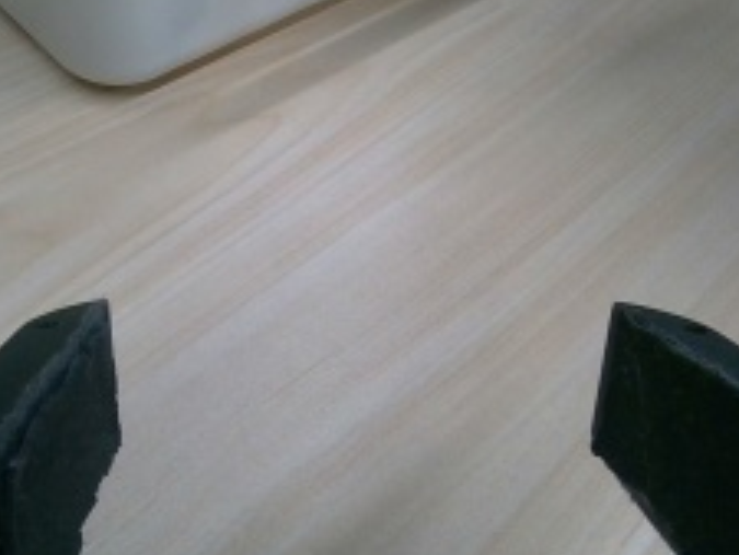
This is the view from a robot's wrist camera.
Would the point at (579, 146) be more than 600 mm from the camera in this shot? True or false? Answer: false
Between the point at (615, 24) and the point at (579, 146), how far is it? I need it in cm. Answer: approx 7.7 cm
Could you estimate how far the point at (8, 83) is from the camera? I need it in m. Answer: Roughly 0.219 m from the viewpoint.
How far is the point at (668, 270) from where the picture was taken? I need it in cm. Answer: Roughly 21.9 cm from the viewpoint.
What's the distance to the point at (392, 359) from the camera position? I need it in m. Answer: It's about 0.185 m away.
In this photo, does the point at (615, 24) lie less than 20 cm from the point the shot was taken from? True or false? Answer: false
